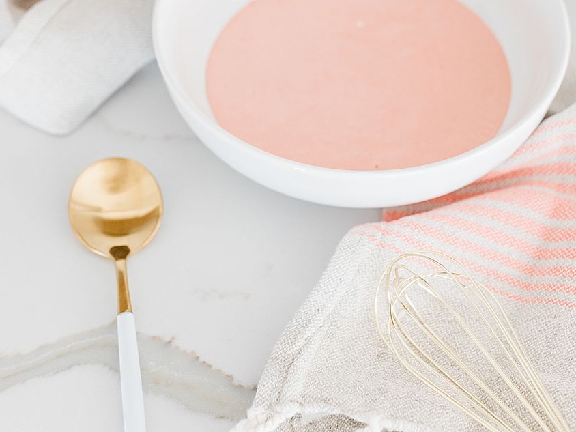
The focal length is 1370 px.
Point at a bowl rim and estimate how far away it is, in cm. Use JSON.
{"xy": [341, 172], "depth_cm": 57.7}
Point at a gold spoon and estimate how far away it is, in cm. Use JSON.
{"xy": [113, 236], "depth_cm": 62.9}
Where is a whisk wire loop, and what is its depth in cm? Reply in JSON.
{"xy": [476, 363], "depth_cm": 57.5}
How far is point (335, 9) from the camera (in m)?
0.706
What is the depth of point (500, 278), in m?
0.601
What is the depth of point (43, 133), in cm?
68.5
